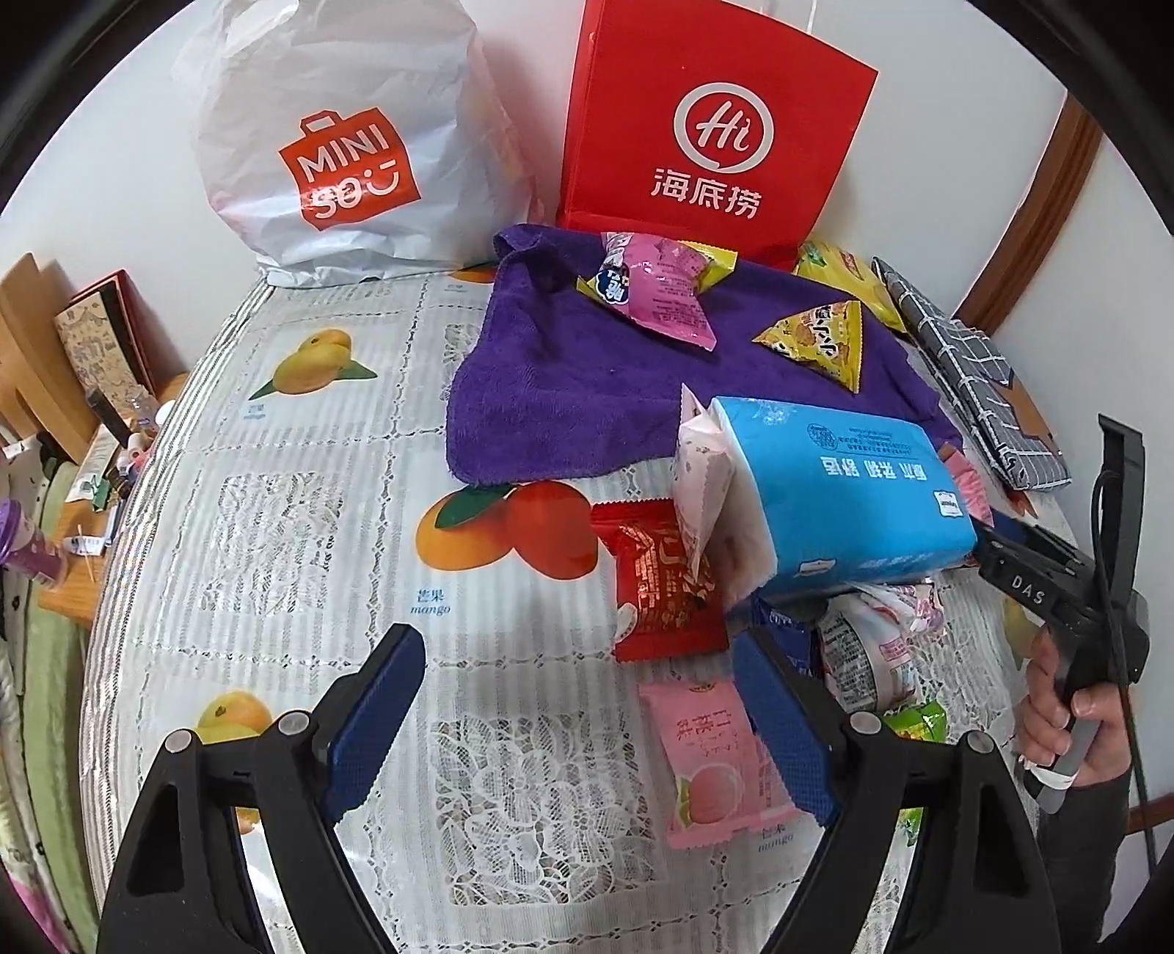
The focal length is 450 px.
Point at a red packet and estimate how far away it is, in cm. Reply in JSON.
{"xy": [670, 610], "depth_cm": 17.2}
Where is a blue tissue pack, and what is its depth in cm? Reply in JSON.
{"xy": [833, 498], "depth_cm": 16.4}
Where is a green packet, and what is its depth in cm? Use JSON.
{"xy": [923, 723], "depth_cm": 10.7}
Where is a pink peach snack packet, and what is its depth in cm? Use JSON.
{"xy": [731, 789], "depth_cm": 12.8}
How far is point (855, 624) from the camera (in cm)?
17.9
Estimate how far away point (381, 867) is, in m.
0.113
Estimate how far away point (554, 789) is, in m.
0.143
